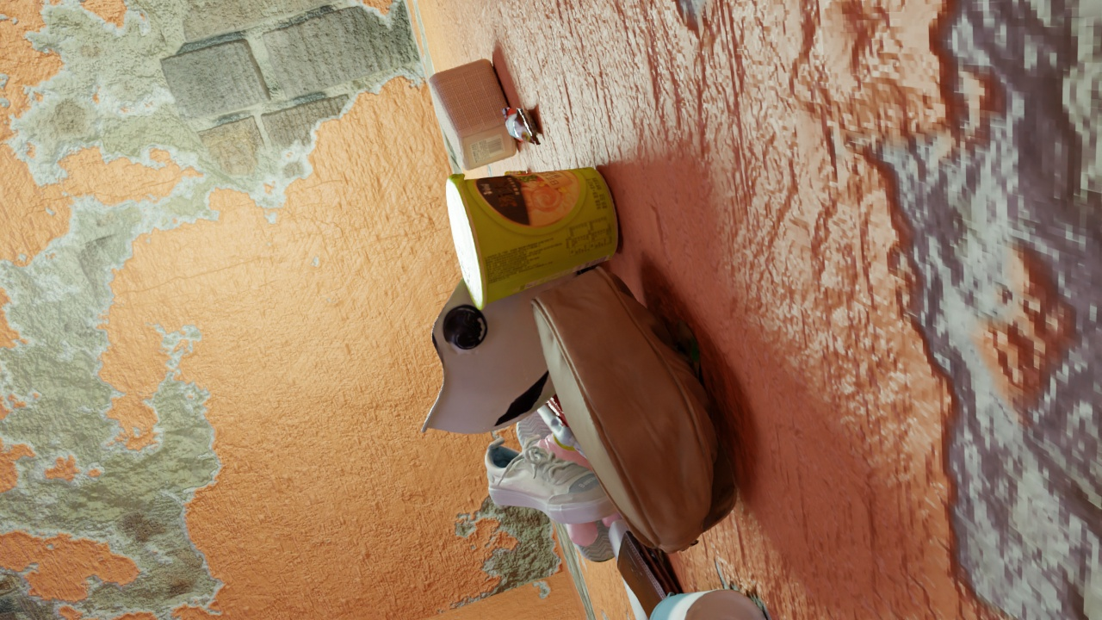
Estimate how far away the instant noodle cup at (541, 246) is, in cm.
65.6
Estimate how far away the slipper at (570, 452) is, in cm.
116.6
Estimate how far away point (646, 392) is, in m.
0.507
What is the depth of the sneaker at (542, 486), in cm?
99.2
